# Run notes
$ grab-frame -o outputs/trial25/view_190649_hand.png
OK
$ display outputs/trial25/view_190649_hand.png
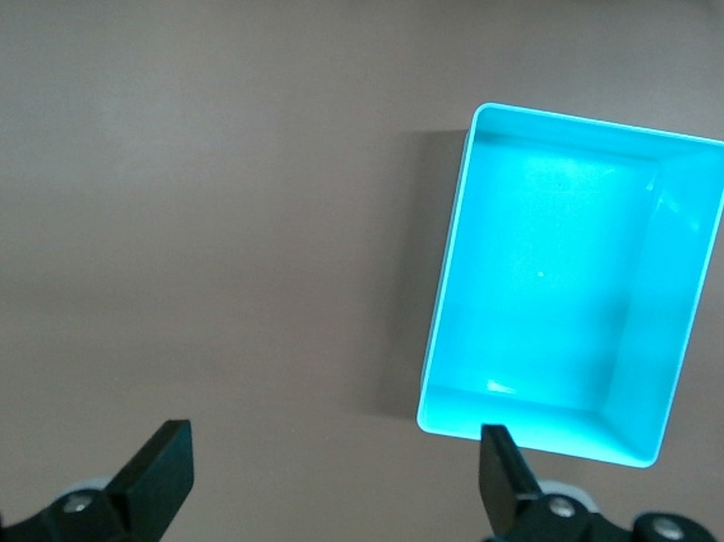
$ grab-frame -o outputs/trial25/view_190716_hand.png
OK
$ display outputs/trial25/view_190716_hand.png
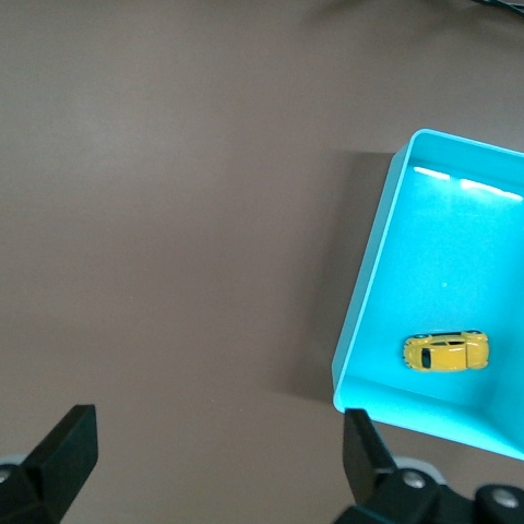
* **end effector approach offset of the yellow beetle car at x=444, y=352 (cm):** 35.2
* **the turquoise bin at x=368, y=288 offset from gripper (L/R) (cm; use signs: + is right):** 14.1
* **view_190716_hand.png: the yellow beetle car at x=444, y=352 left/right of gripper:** right
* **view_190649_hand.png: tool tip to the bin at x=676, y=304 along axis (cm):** 31.9
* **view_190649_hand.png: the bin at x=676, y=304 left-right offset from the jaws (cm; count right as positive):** 31.7
